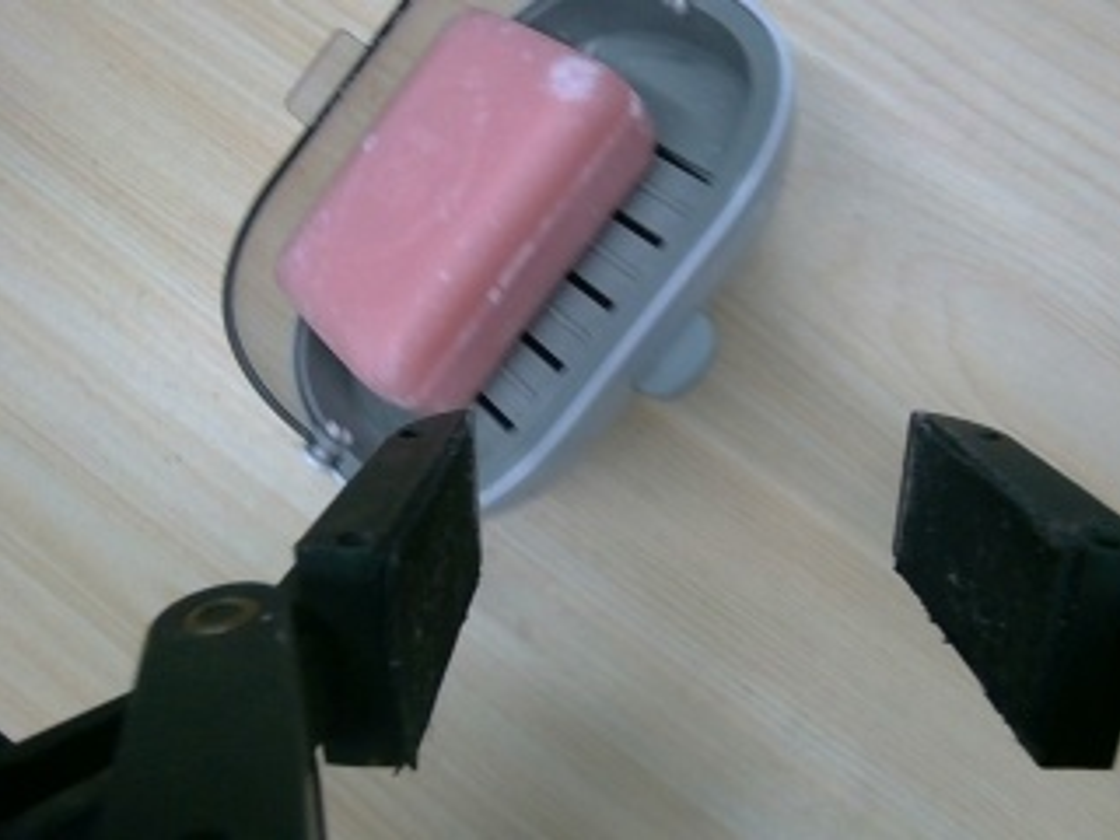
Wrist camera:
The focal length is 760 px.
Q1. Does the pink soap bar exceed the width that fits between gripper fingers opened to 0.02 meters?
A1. yes

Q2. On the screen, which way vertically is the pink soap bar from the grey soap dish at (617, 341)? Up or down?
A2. up

